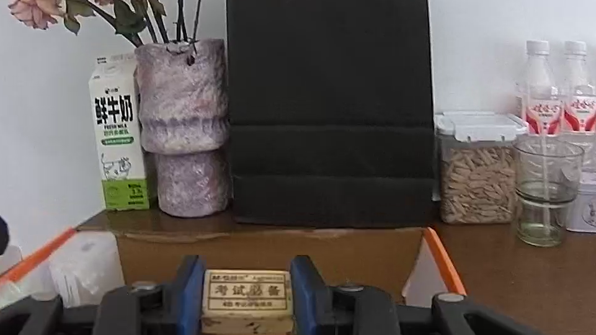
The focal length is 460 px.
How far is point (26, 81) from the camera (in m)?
0.83
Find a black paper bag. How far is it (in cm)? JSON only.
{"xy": [330, 94], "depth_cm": 54.7}
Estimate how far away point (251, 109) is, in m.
0.58
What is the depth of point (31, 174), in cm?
87.9
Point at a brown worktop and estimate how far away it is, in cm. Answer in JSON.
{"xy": [588, 299], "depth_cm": 32.7}
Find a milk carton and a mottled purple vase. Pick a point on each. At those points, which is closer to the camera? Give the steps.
Milk carton: pixel (118, 138), depth ≈ 67.1 cm
Mottled purple vase: pixel (188, 125), depth ≈ 60.6 cm
Comparison: 60.6 < 67.1
Closer to the camera: mottled purple vase
